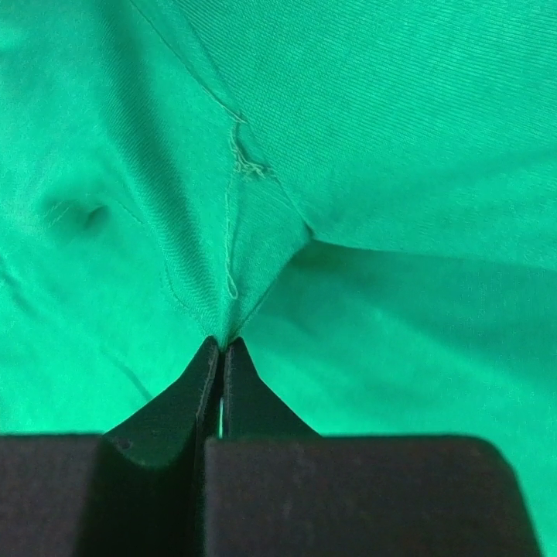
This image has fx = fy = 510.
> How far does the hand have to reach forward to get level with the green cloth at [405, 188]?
It's 0.028 m.
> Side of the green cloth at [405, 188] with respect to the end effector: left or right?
Pretty sure it's right.
